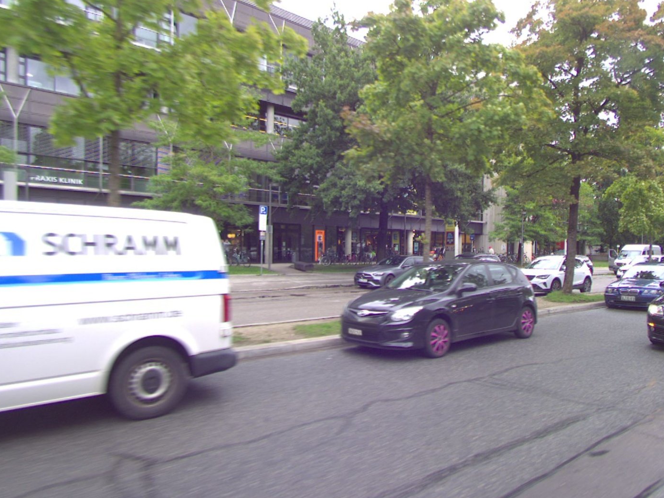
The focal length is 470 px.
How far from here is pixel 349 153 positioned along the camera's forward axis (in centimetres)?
1020

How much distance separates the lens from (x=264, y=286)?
64.6 ft

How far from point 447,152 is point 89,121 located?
23.4ft

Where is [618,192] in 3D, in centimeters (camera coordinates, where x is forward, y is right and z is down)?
(2041, 1285, -246)

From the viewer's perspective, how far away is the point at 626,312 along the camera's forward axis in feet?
39.6

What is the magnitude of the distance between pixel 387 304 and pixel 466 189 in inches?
771

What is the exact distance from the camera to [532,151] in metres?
14.7

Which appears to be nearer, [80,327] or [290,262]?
[80,327]

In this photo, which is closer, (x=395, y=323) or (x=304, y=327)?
(x=395, y=323)

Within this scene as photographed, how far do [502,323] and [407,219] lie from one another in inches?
1455

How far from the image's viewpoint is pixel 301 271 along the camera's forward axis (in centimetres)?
2693

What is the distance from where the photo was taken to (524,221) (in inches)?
1593

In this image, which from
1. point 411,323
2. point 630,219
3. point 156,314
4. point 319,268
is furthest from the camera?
point 319,268

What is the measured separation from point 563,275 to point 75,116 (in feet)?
54.0

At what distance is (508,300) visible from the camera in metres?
8.27

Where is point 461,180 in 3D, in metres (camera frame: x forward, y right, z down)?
(23.31, 6.52, -3.29)

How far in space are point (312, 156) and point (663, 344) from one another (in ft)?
65.5

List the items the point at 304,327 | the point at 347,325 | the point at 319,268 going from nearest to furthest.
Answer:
the point at 347,325 < the point at 304,327 < the point at 319,268

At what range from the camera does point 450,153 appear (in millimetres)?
10621

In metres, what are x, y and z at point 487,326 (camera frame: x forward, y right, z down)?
(7.94, 2.67, 1.28)

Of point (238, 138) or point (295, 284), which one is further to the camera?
point (295, 284)

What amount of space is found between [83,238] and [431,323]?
461 centimetres

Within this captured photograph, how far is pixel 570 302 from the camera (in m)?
13.6
